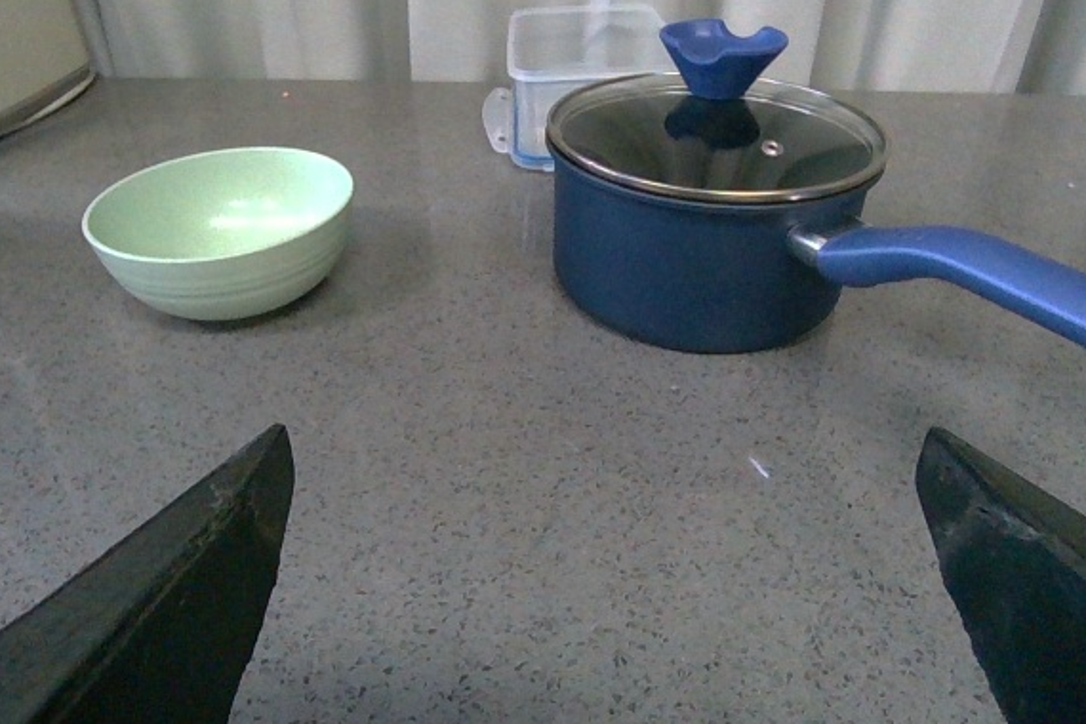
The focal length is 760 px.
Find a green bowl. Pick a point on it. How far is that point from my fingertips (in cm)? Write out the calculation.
Where the fingertips would meet: pixel (588, 446), depth ≈ 10.0 cm
Green bowl: pixel (225, 233), depth ≈ 45.2 cm
Forward = object depth − fingertip depth = 45.2 − 10.0 = 35.2 cm
Right of the fingertips ≈ -18.9 cm
Down from the fingertips ≈ -4.8 cm
Distance = √(forward² + right² + down²) = √(35.2² + (-18.9)² + (-4.8)²) = 40.2 cm
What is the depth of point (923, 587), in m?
0.260
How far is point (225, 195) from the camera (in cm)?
45.3
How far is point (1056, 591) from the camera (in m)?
0.077
